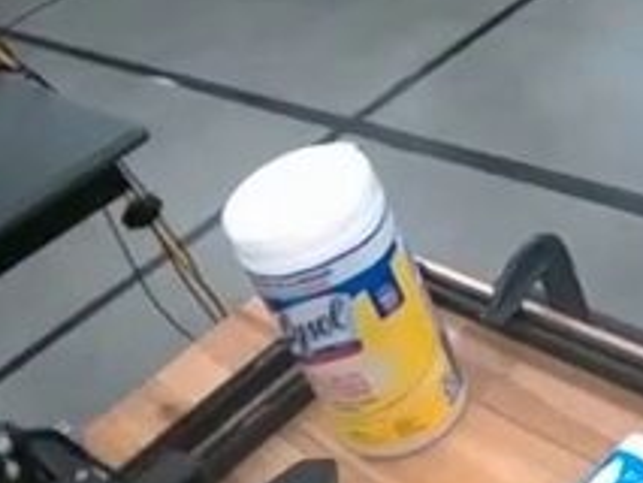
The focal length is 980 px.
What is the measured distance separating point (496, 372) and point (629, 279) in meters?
1.408

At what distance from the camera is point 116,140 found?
41.80 inches

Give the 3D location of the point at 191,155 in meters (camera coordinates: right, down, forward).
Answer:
(-0.432, -0.292, 3.569)

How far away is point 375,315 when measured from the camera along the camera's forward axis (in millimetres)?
650

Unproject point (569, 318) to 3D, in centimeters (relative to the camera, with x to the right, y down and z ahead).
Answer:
(19.6, 6.0, 75.1)

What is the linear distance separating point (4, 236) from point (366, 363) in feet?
1.608

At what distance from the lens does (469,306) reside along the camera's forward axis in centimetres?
80.9

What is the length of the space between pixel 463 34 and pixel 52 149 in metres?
2.541

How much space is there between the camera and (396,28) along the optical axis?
372.7 cm

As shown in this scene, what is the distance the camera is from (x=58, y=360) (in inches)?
109.62

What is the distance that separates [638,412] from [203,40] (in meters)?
4.038

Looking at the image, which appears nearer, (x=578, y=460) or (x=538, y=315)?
(x=578, y=460)

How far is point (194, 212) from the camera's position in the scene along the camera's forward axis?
3.193 meters

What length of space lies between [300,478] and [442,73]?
10.637 ft

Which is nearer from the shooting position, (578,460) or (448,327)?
(578,460)

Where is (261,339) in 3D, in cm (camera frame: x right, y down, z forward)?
(-5.1, 9.1, 90.8)

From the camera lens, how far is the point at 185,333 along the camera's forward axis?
8.576 ft

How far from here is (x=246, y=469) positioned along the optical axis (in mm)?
779

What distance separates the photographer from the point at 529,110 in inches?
111.82

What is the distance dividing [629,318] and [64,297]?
179.1cm
